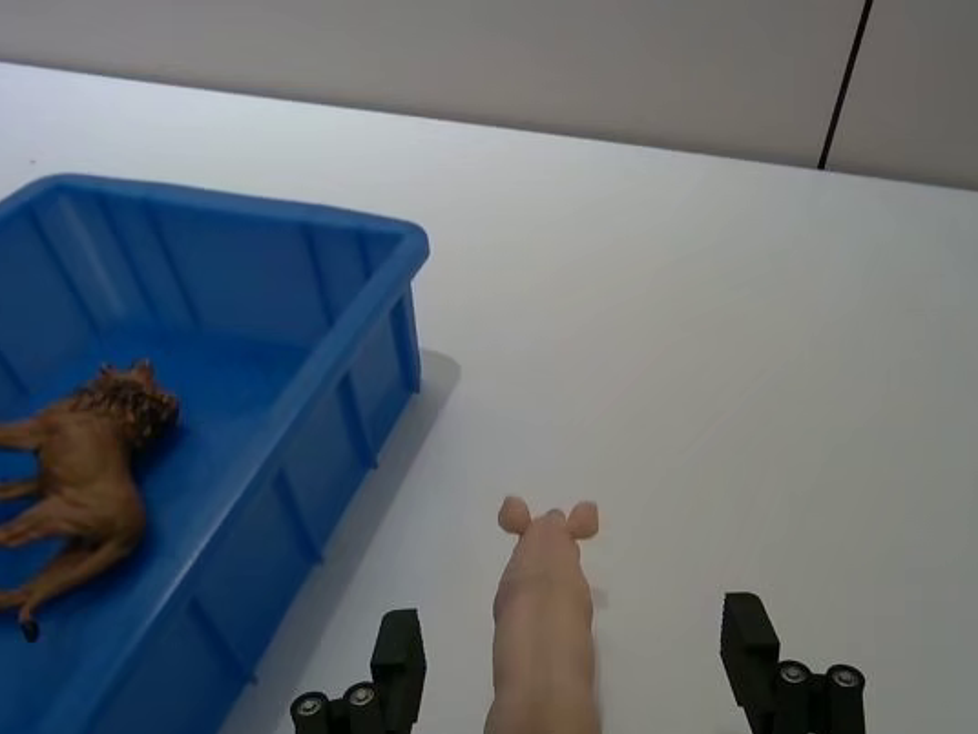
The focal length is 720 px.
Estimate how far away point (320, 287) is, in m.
0.310
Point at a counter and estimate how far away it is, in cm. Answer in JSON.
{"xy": [884, 366], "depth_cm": 34.5}
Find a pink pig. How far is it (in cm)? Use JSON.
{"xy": [541, 639], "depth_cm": 18.4}
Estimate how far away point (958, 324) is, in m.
0.369
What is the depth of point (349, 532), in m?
0.270
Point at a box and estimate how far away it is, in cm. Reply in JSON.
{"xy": [247, 205], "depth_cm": 29.4}
